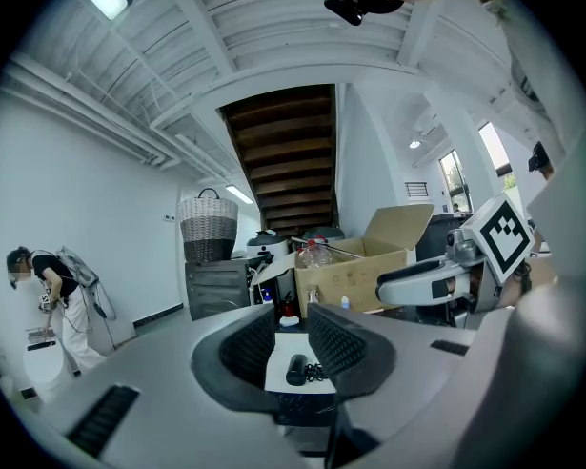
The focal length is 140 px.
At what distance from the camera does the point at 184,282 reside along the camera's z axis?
204.4cm

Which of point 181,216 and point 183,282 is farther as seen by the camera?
point 183,282

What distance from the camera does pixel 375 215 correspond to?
3.434 feet

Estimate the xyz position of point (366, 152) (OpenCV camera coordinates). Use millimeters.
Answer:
(668, -744, 1131)

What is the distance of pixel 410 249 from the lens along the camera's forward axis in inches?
22.06

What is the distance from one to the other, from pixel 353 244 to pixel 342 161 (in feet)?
4.610

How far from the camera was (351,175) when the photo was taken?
1.650m

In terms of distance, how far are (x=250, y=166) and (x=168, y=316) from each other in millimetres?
2531

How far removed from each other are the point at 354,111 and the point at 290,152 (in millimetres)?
894

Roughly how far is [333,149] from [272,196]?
1.196 metres

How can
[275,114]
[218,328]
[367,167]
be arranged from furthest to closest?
[275,114] → [367,167] → [218,328]

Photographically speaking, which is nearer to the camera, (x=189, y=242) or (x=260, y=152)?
(x=189, y=242)

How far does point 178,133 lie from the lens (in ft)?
4.088

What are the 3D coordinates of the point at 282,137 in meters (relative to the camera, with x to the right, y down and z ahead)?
(-0.129, -1.199, 1.585)

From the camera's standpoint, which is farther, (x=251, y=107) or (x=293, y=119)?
(x=293, y=119)

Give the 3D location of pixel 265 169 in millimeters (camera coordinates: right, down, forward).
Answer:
(-389, -923, 1911)

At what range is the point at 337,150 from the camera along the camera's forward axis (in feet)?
6.174

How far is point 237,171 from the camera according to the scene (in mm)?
2649

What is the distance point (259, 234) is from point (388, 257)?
1.442m

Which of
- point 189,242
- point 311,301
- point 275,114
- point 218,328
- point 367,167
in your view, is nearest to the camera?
point 218,328

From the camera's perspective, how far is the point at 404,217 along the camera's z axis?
702 mm

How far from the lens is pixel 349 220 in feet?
6.538

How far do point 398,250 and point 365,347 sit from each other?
778 mm
